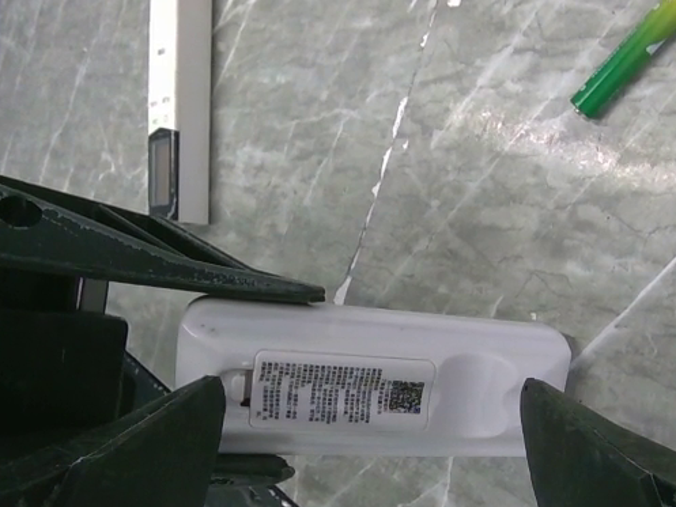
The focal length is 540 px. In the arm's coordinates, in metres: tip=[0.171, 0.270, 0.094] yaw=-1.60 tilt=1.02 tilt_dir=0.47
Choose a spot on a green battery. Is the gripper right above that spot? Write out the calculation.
Green battery: at (665, 19)
Spot straight below the gripper: (399, 384)
Offset right in the picture ≈ 0.059 m
Offset up in the picture ≈ 0.115 m
Picture right, in the arm's axes = (cos(yaw), sin(yaw)) = (cos(-1.60), sin(-1.60)) = (-0.029, -1.000)
Picture up, in the arm's axes = (-sin(yaw), cos(yaw)) = (1.000, -0.029)
Move = offset right * picture right + offset up * picture up = 0.059 * (-0.029, -1.000) + 0.115 * (1.000, -0.029) = (0.113, -0.062) m
Target = tip + move = (0.171, 0.270) + (0.113, -0.062) = (0.284, 0.208) m
Distance to move = sqrt(0.113^2 + (-0.062)^2) = 0.129 m
Lined up (within 0.02 m)? 0.129 >= 0.02, so no
